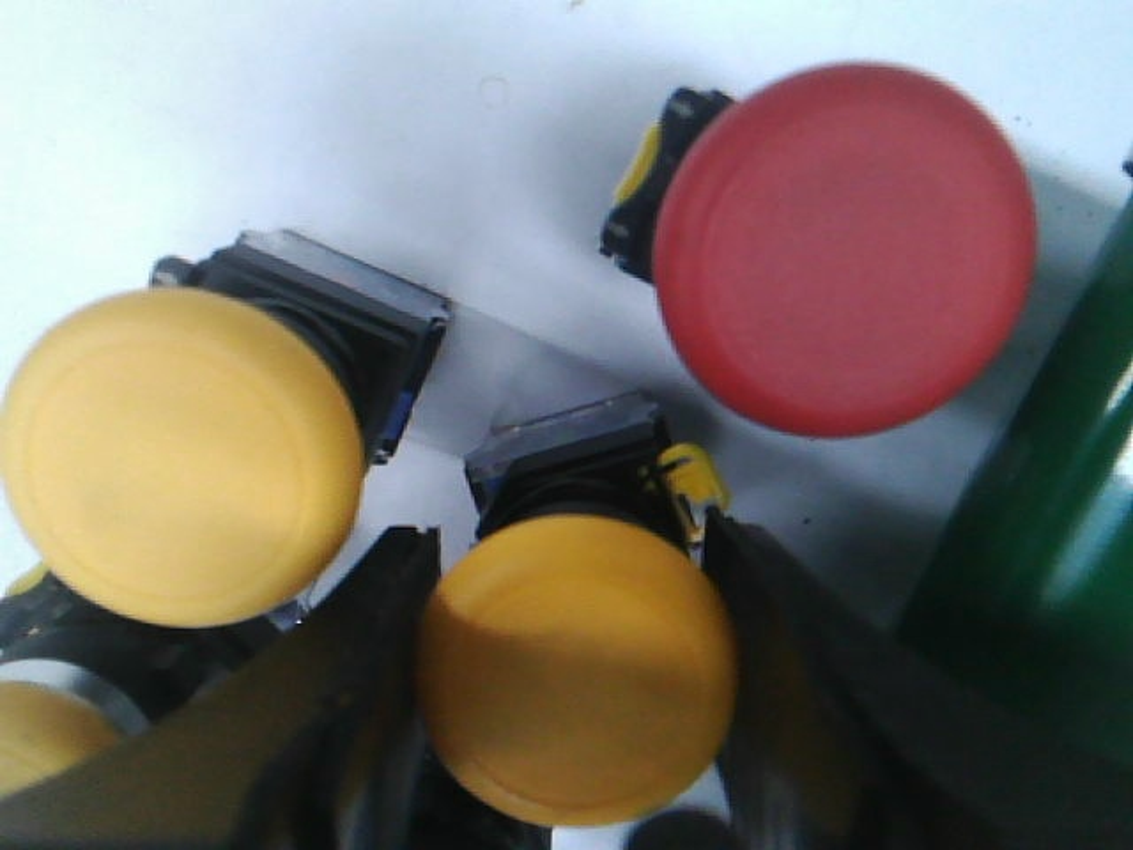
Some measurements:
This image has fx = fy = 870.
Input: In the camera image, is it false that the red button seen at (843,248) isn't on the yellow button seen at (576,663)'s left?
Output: no
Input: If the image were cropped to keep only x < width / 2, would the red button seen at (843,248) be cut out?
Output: yes
